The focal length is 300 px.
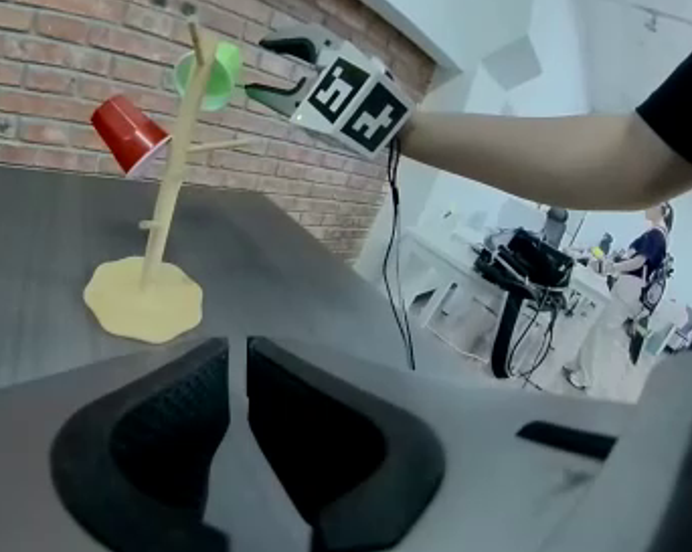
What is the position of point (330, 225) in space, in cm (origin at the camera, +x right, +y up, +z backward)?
(-5.8, 20.8, -130.2)

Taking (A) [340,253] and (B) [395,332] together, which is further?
(A) [340,253]

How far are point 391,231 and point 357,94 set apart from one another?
4.211ft

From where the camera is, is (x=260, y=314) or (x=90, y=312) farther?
(x=260, y=314)

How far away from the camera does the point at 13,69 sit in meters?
0.271

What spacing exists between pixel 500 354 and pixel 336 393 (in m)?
1.097

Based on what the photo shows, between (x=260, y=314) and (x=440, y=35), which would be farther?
(x=440, y=35)

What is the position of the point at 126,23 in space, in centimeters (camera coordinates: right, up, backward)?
(-43.2, 52.5, -38.3)

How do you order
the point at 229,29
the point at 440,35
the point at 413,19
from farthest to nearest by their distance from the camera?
the point at 440,35, the point at 413,19, the point at 229,29

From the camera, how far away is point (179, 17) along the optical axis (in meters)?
0.453

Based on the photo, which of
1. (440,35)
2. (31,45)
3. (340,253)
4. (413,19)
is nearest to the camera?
(31,45)

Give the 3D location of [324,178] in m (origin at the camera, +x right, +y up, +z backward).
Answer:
(-0.067, 0.354, -1.111)

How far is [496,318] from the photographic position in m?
1.063

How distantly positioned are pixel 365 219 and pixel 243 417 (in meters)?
1.231

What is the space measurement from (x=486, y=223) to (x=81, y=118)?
9.350 ft

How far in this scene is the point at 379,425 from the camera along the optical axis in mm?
71

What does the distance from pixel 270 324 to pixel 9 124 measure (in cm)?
68.6

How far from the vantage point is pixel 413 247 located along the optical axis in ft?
4.206

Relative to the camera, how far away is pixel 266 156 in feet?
2.849

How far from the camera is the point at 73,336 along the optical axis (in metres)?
0.260

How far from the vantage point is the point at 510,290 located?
3.403 feet

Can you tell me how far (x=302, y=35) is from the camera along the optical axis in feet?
0.910

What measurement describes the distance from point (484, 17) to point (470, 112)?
0.409 metres
